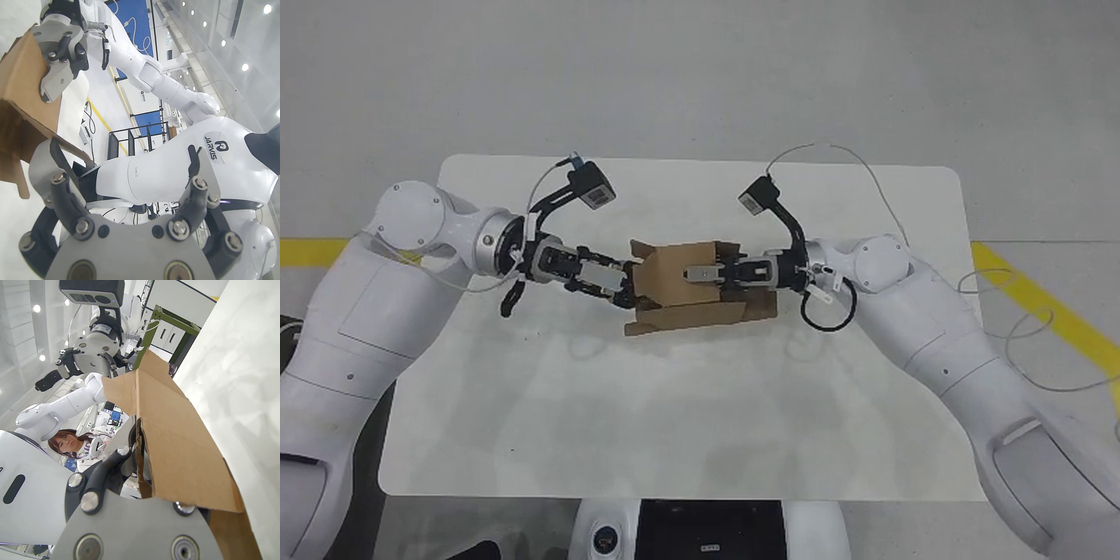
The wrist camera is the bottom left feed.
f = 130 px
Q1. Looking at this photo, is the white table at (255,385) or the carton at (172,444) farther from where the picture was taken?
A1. The white table

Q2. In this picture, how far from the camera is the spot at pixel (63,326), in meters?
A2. Roughly 4.312 m

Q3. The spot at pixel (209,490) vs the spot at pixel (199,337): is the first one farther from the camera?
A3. No

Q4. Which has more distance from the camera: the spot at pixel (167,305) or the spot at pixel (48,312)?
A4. The spot at pixel (48,312)

